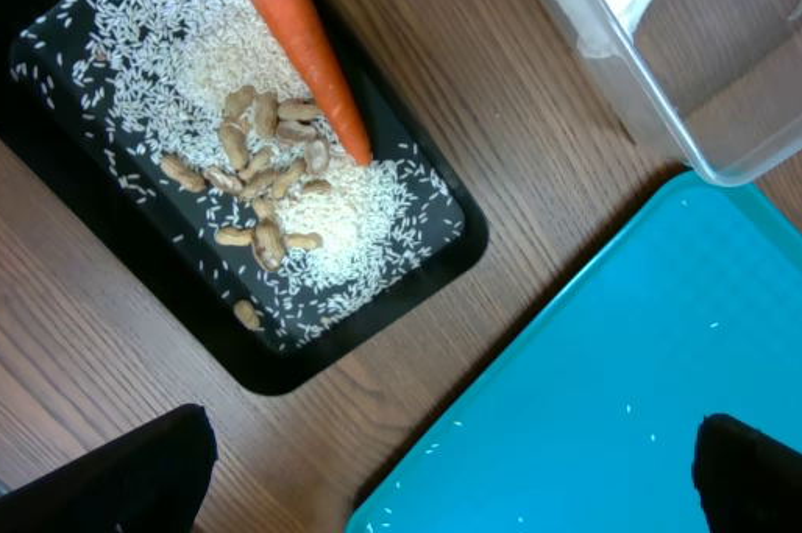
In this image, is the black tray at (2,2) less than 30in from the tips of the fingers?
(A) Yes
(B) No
A
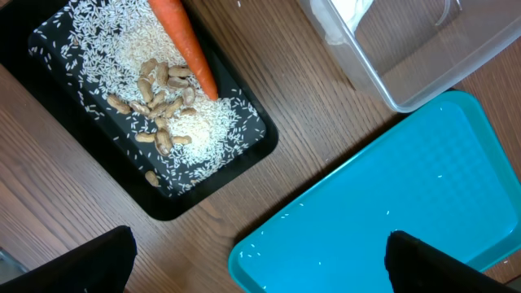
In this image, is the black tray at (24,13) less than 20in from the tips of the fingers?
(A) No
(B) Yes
B
